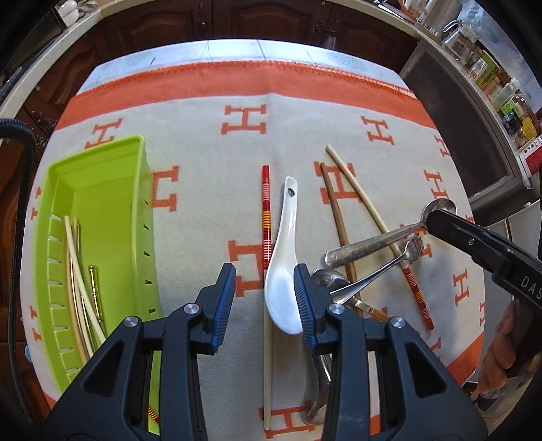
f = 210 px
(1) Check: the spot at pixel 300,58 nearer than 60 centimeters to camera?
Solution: yes
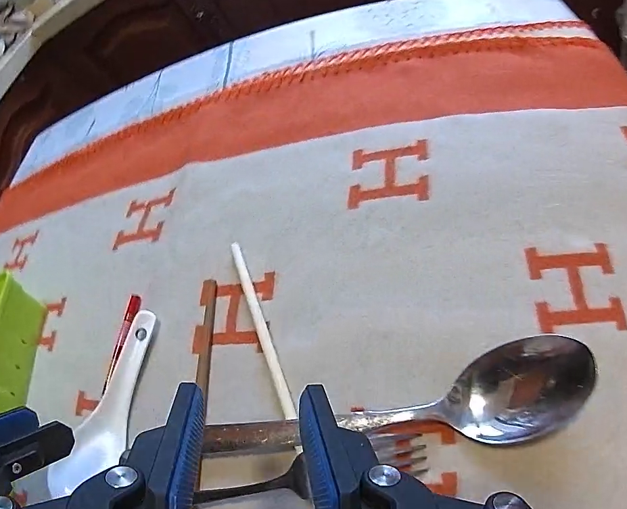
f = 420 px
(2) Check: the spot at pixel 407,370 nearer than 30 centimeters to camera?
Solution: yes
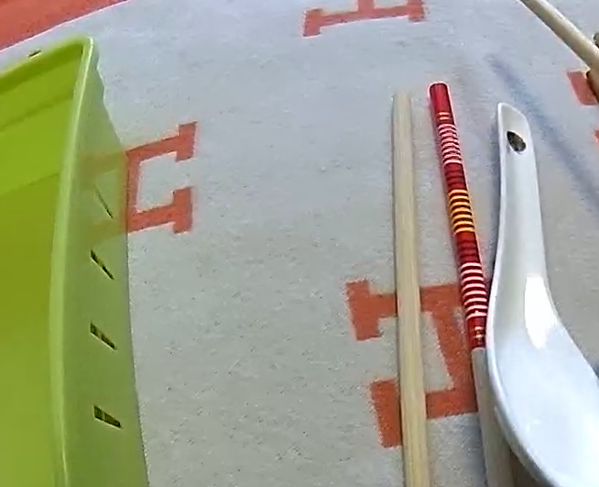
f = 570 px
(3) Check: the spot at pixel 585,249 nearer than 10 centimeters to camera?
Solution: no
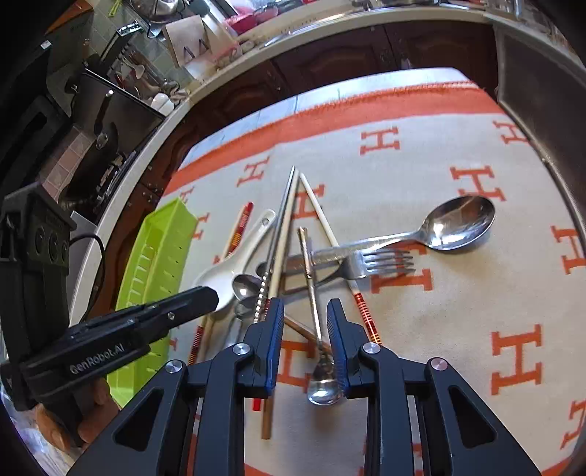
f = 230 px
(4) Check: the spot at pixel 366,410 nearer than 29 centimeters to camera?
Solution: yes
